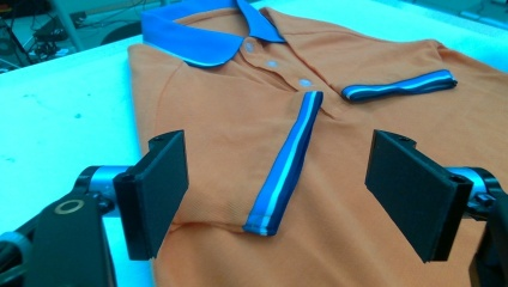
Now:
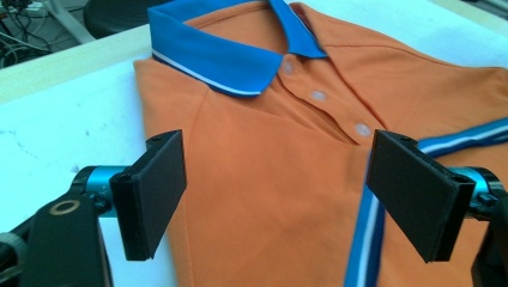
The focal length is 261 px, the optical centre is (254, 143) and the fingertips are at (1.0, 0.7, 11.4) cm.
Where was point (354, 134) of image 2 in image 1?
[296, 85]
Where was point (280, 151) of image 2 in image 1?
[236, 98]
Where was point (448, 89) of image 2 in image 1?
[386, 57]
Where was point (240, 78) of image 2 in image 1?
[208, 55]
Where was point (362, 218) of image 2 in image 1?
[293, 133]
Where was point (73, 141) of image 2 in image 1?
[78, 99]
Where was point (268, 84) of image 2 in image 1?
[232, 58]
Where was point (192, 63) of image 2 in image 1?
[172, 48]
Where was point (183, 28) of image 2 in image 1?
[167, 22]
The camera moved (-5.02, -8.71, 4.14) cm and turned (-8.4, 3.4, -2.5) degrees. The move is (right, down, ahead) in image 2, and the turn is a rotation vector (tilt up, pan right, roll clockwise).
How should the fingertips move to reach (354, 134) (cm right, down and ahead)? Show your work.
Same point in image 1: (296, 85)
Lens distortion: small
Corrected for the turn = (296, 85) rotated by (8.4, -3.4, 2.5) degrees = (285, 46)
Parallax in y = 46 − 134 = -88 px
Pixels from centre = 46 − 143 = -97 px
Depth = (focal length × move down − pixels from centre × move ahead) / parallax = (261 × (-8.71) − (-97) × 4.14) / (-88) = (-2273.31 − (-401.58)) / (-88) = -1871.73 / (-88) = 21.3 cm
Right of the camera = (x − centre x) × depth / focal length = (354 − 254) × 21.3 / 261 = 8.2 cm
Down from the camera = (y − centre y) × depth / focal length = (134 − 143) × 21.3 / 261 = -0.7 cm
Offset = (right, down, depth) − fingertips = (8.2, -0.7, 21.3) − (1.0, 0.7, 11.4) = (7.2, -1.4, 9.9) cm
Would the fingertips close on that exact spot? no
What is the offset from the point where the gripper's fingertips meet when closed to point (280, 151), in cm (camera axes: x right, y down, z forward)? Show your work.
Same point in image 1: (236, 98)
Lens distortion: small
Corrected for the turn = (236, 98) rotated by (8.4, -3.4, 2.5) degrees = (222, 56)
Parallax in y = 56 − 151 = -95 px
Pixels from centre = 56 − 143 = -87 px
Depth = (focal length × move down − pixels from centre × move ahead) / parallax = (261 × (-8.71) − (-87) × 4.14) / (-95) = (-2273.31 − (-360.18)) / (-95) = -1913.13 / (-95) = 20.1 cm
Right of the camera = (x − centre x) × depth / focal length = (280 − 254) × 20.1 / 261 = 2.0 cm
Down from the camera = (y − centre y) × depth / focal length = (151 − 143) × 20.1 / 261 = 0.6 cm
Offset = (right, down, depth) − fingertips = (2.0, 0.6, 20.1) − (1.0, 0.7, 11.4) = (1.0, -0.1, 8.7) cm
Would the fingertips close on that exact spot? no
